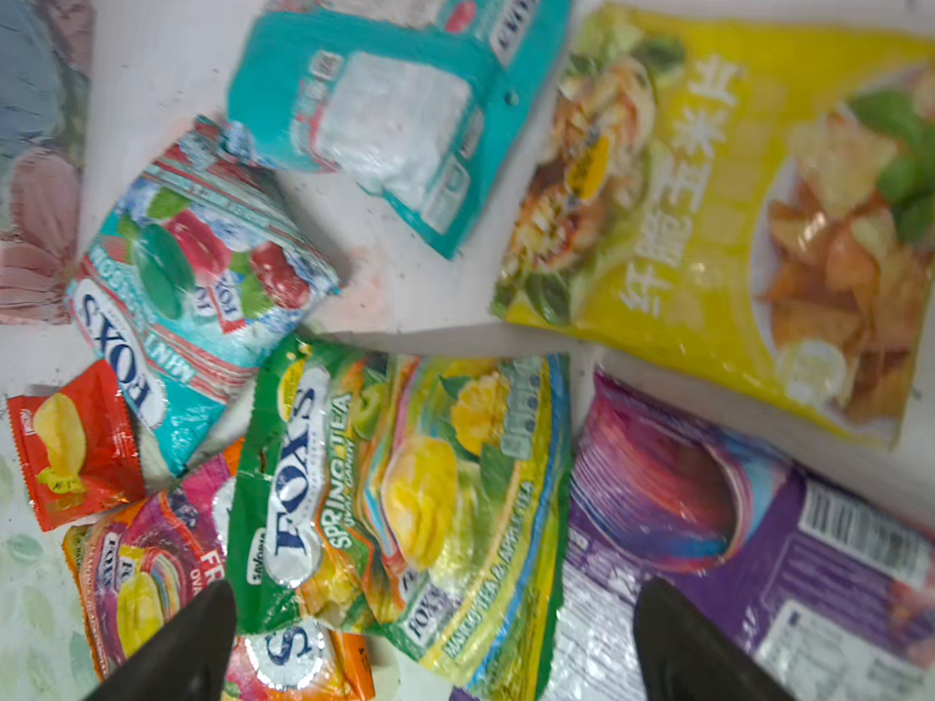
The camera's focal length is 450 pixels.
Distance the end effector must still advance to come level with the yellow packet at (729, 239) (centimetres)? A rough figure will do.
10
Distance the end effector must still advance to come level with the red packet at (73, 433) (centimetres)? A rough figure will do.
15
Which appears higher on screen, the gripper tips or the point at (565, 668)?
the gripper tips
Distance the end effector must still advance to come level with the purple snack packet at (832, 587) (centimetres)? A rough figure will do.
4
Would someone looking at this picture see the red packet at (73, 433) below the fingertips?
no
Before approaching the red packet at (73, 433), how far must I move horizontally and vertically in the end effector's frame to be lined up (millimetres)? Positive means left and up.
(+210, -72)
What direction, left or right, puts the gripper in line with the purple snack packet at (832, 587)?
right
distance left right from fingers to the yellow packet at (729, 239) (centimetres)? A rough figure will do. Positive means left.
-10
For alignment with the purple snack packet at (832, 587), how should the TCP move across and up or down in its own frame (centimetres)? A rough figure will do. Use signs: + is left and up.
(-13, -4)
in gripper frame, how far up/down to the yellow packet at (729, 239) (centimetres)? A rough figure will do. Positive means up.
+5
